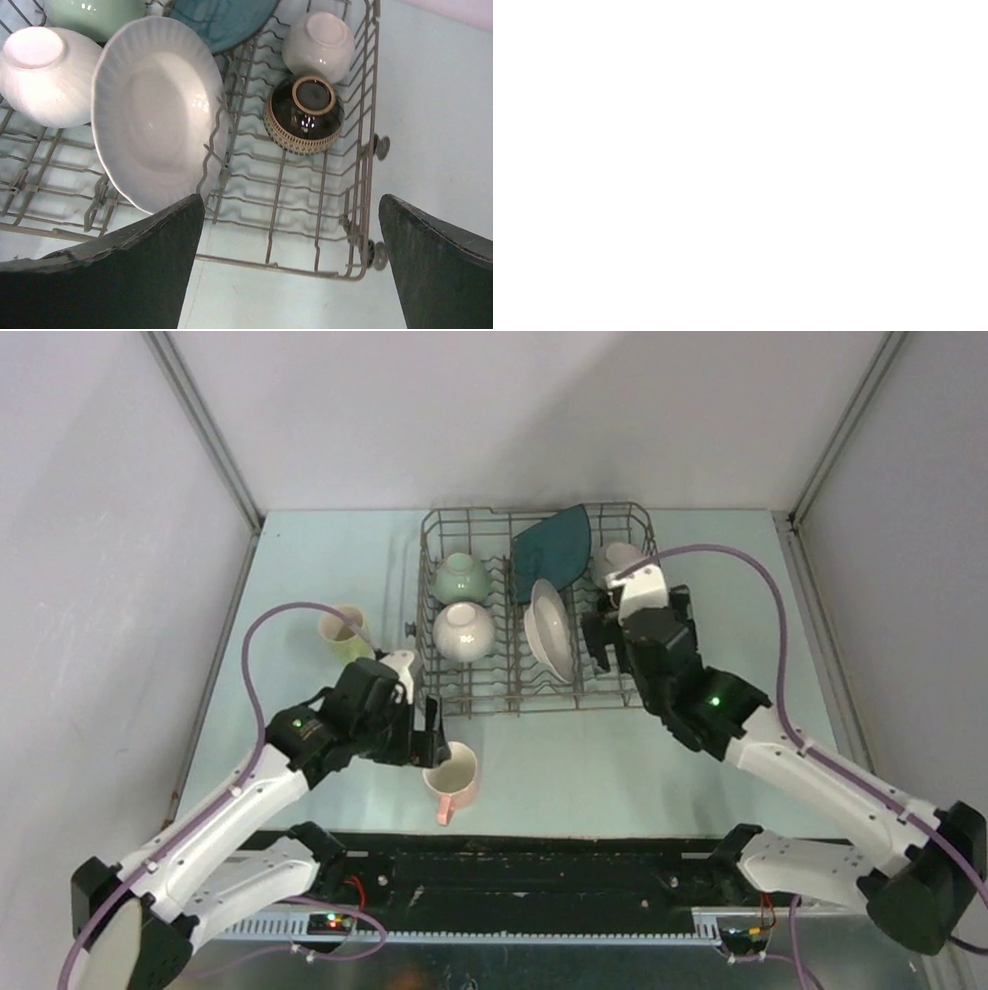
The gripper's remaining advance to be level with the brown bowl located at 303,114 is 0.191 metres.
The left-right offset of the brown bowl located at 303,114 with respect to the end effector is 0.015 metres right.
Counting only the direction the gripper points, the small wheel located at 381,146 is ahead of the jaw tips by 0.150 metres.
